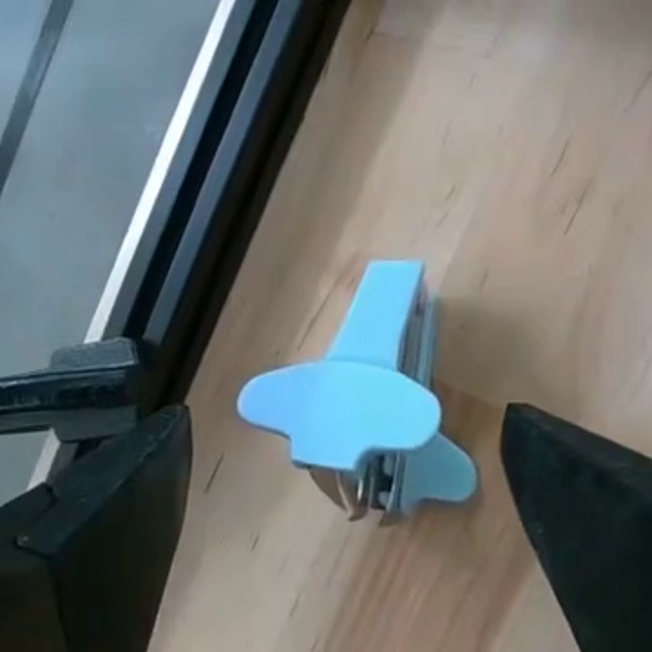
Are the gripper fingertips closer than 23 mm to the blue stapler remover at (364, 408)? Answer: Yes
